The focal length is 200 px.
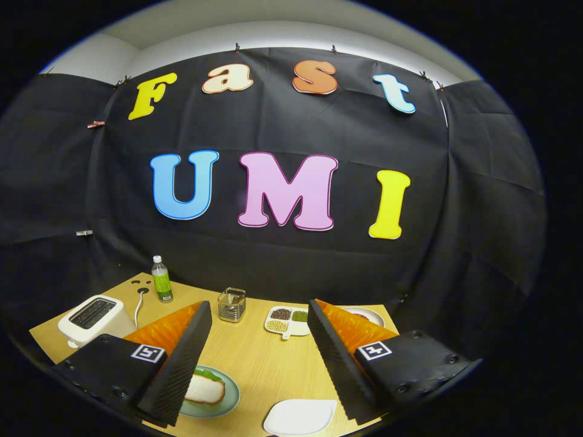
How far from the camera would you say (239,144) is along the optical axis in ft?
2.253

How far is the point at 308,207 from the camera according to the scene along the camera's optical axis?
714mm

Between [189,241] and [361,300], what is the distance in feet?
2.625

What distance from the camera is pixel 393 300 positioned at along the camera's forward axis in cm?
78.1

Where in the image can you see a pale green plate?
[226,403]

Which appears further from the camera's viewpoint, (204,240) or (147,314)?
(204,240)

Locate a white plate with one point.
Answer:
(367, 314)

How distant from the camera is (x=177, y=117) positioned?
26.29 inches

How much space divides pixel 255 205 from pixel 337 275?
44.6cm

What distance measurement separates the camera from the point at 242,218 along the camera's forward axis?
2.374 feet

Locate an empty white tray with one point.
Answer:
(300, 416)

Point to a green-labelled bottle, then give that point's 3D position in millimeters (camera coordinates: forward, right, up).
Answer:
(161, 280), at (566, -454, -252)

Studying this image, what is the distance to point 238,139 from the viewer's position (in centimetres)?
68.4

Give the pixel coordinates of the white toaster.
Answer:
(91, 318)

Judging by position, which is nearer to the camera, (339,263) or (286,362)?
(286,362)

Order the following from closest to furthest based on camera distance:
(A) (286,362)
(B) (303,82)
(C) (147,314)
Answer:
(A) (286,362) → (C) (147,314) → (B) (303,82)

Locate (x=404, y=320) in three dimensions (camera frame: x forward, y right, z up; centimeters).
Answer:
(76.8, 61.1, -57.9)

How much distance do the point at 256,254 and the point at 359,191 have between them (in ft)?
1.558

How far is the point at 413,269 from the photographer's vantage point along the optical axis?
0.754m

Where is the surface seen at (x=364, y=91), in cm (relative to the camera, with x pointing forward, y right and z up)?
(64.5, 34.0, 62.4)

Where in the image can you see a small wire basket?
(232, 304)

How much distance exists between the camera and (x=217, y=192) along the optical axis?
28.04 inches

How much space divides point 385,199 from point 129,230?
116.7 cm
